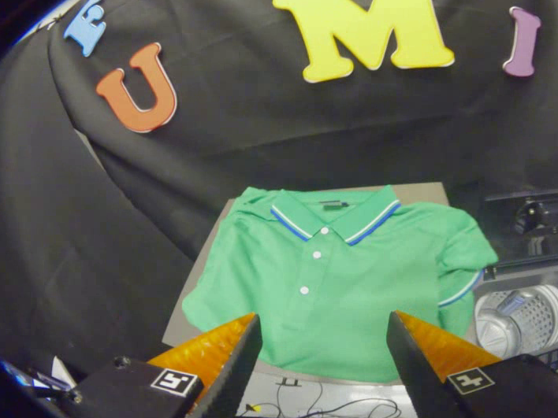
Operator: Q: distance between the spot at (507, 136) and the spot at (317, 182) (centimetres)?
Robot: 66.2 centimetres
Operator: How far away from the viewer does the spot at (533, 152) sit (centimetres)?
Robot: 50.5 centimetres
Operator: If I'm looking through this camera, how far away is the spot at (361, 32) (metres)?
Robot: 0.388 metres
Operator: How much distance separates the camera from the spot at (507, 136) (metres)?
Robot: 0.513 metres
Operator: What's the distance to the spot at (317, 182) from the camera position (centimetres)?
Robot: 79.8 centimetres
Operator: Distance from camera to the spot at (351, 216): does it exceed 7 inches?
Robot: yes
